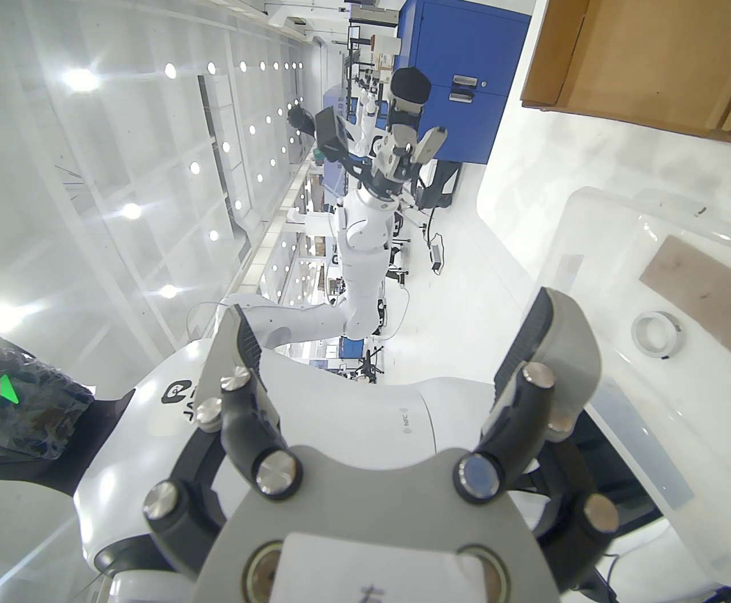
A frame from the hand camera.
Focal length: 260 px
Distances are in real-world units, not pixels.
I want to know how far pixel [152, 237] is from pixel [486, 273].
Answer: 3948 millimeters
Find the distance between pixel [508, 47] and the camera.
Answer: 1064 millimeters
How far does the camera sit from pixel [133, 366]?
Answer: 3050 millimeters
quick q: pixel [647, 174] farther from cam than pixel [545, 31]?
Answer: no
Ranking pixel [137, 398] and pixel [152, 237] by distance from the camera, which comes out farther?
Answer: pixel [152, 237]
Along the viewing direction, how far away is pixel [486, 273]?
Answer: 1884 millimeters
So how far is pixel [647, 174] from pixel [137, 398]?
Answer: 726 millimeters
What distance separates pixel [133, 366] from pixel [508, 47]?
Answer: 4518 millimeters
